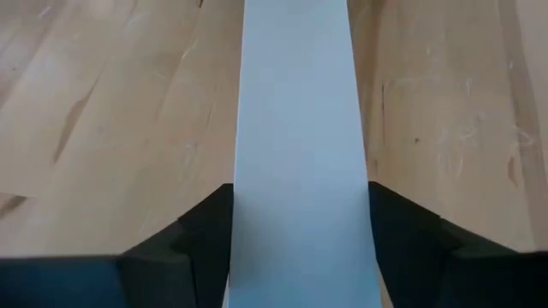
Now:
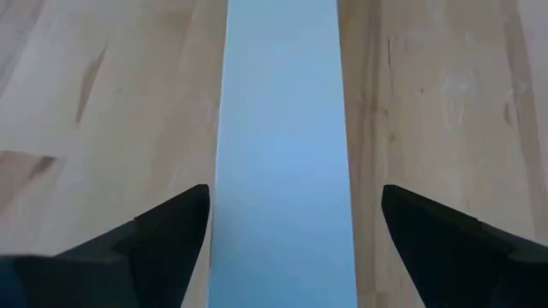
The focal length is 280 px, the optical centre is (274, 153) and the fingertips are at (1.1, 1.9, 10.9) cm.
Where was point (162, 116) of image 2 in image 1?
[140, 157]
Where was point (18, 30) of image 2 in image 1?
[14, 70]
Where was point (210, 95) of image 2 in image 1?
[193, 135]
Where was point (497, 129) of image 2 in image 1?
[499, 186]
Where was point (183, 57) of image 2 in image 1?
[169, 97]
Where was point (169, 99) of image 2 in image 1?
[150, 140]
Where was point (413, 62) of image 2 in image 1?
[408, 109]
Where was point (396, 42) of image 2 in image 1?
[390, 88]
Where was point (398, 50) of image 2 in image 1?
[393, 96]
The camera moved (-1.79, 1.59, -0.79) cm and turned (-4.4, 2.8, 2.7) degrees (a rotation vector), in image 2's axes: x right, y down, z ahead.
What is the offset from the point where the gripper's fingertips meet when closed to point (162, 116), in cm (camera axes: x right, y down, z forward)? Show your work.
Same point in image 1: (140, 157)
Lens distortion: small
With the camera's turn undone = (140, 157) rotated by (4.4, -2.8, -2.7) degrees = (122, 142)
Shift in x = 122 - 162 = -40 px
Pixels from centre = 122 - 274 = -152 px
Depth = (focal length · move right - pixels from centre · move ahead) / shift = (280 · (-1.79) - (-152) · (-0.79)) / (-40) = (-501.2 - 120.08) / (-40) = -621.28 / (-40) = 15.5 cm
Right of the camera = (x - centre x) · depth / focal length = (162 - 274) · 15.5 / 280 = -6.2 cm
Down from the camera = (y - centre y) · depth / focal length = (116 - 153) · 15.5 / 280 = -2.0 cm
Offset = (right, down, depth) - fingertips = (-6.2, -2.0, 15.5) - (1.1, 1.9, 10.9) = (-7.3, -3.9, 4.6) cm
Would closing now pinch that exact spot? no
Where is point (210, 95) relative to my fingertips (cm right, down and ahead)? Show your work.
Same point in image 1: (193, 135)
Lens distortion: small
With the camera's turn undone = (193, 135) rotated by (4.4, -2.8, -2.7) degrees = (176, 117)
Shift in x = 176 - 210 = -34 px
Pixels from centre = 176 - 274 = -98 px
Depth = (focal length · move right - pixels from centre · move ahead) / shift = (280 · (-1.79) - (-98) · (-0.79)) / (-34) = (-501.2 - 77.42) / (-34) = -578.62 / (-34) = 17.0 cm
Right of the camera = (x - centre x) · depth / focal length = (210 - 274) · 17.0 / 280 = -3.9 cm
Down from the camera = (y - centre y) · depth / focal length = (95 - 153) · 17.0 / 280 = -3.5 cm
Offset = (right, down, depth) - fingertips = (-3.9, -3.5, 17.0) - (1.1, 1.9, 10.9) = (-5.0, -5.4, 6.1) cm
Would closing now pinch that exact spot? no
